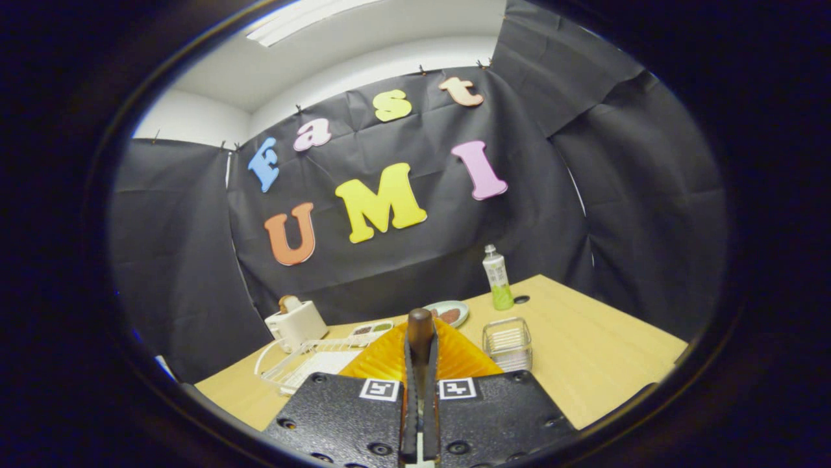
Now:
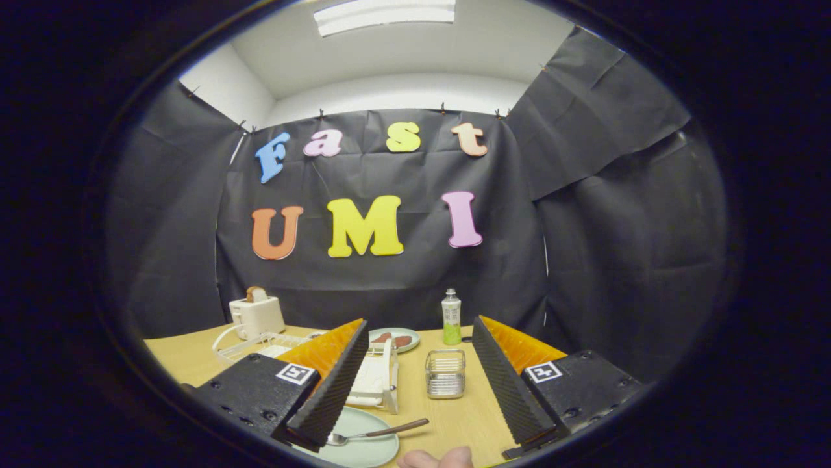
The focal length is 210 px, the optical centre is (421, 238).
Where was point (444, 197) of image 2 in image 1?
[454, 151]
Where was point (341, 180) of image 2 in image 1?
[342, 163]
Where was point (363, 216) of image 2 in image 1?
[375, 191]
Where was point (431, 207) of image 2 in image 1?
[443, 164]
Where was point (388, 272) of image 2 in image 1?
[417, 242]
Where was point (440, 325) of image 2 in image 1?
[487, 288]
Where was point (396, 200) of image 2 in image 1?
[404, 167]
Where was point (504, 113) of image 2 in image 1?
[486, 62]
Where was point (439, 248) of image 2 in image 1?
[465, 204]
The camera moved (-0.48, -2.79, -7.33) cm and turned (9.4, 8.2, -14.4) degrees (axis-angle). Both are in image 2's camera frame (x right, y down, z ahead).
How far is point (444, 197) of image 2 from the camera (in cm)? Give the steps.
Same point in image 1: (454, 151)
Lens distortion: too large to triangulate
Estimated depth ≈ 99.9 cm
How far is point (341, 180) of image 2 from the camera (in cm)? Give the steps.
Same point in image 1: (342, 163)
Lens distortion: too large to triangulate
Estimated depth ≈ 94.4 cm
